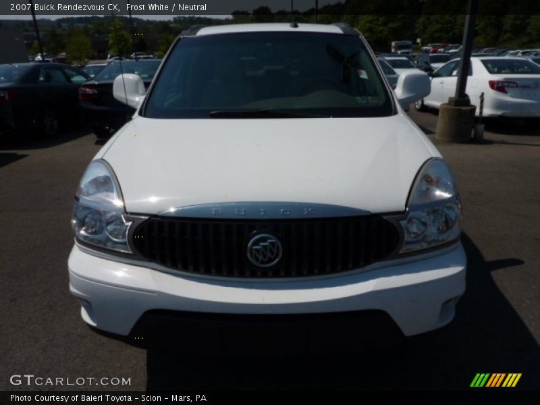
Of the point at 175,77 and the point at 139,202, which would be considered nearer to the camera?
the point at 139,202

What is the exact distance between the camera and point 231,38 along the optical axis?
371 centimetres

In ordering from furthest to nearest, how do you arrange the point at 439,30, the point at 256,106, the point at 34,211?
the point at 439,30
the point at 34,211
the point at 256,106

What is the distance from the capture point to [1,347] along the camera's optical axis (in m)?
2.89

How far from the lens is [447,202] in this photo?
2322 millimetres

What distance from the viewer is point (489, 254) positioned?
4.13m

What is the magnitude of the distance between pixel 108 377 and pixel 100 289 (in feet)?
2.44

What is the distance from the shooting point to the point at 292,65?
3.55m

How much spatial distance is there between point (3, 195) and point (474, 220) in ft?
18.2

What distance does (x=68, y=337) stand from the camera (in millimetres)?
2988

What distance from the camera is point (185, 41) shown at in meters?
3.81

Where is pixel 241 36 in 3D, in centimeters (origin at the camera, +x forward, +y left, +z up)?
(371, 22, 126)

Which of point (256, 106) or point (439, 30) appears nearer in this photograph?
point (256, 106)

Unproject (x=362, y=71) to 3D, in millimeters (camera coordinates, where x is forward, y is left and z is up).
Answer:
(3533, -669, 942)

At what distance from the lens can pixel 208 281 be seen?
2.15m

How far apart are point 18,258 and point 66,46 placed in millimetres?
56227

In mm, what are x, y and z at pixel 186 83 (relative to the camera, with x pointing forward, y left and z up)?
(3477, 591, 845)

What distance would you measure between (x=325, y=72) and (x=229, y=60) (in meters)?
0.70

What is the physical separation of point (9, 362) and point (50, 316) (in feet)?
1.58

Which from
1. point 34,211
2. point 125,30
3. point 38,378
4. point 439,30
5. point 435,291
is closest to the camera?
point 435,291

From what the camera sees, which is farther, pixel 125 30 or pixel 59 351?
pixel 125 30

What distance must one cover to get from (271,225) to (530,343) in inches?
72.7

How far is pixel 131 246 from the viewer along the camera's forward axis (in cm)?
221
